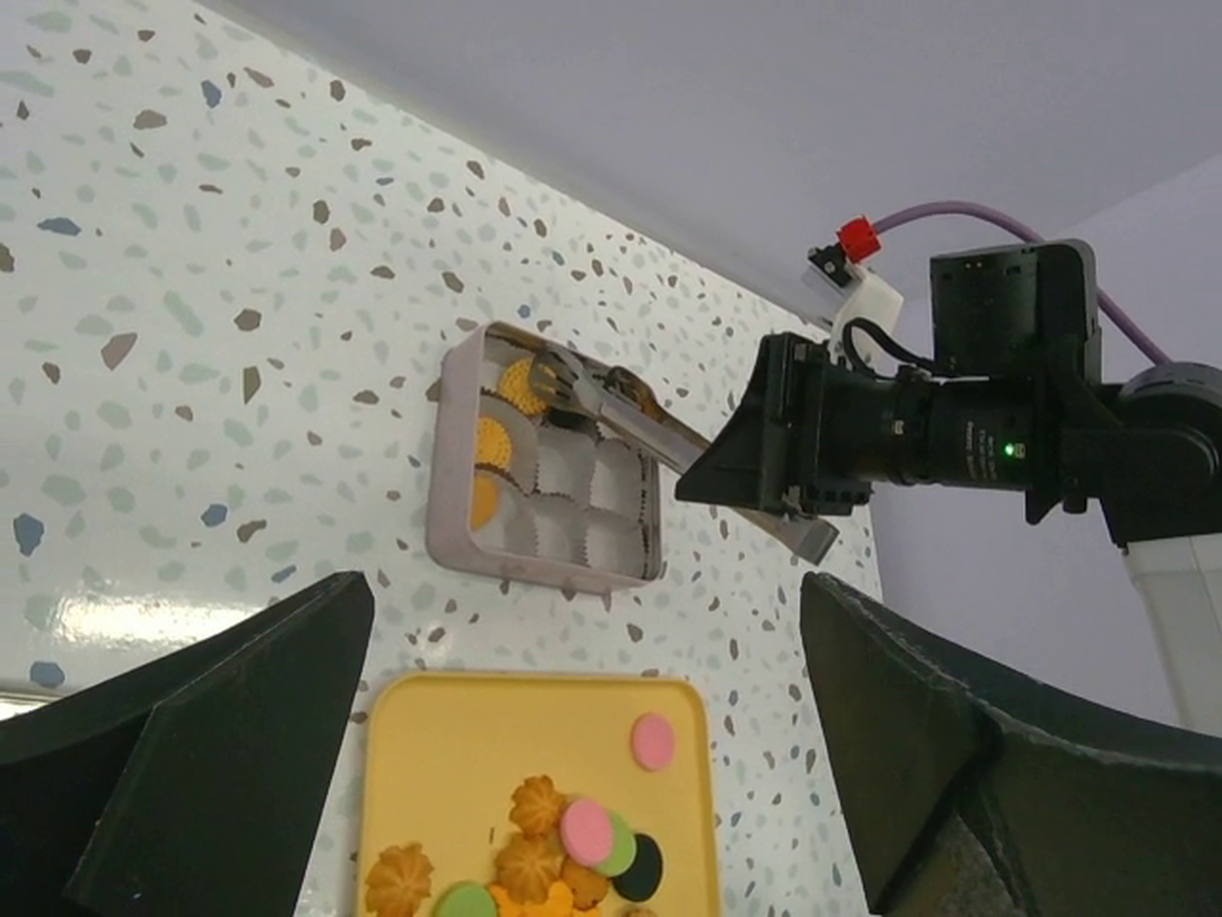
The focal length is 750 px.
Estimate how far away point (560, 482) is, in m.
0.589
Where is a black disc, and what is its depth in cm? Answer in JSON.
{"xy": [638, 883], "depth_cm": 55.0}
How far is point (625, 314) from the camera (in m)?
0.751
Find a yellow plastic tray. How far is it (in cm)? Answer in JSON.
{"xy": [455, 740], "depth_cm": 50.3}
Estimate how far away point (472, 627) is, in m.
0.537
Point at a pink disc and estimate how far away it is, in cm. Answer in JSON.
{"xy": [652, 734], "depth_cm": 60.9}
